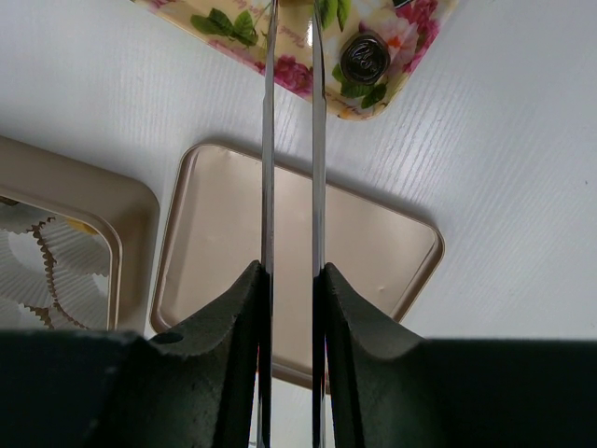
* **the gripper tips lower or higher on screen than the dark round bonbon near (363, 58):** lower
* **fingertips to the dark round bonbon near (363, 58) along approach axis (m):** 0.11
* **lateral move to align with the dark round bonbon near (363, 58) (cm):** right 4
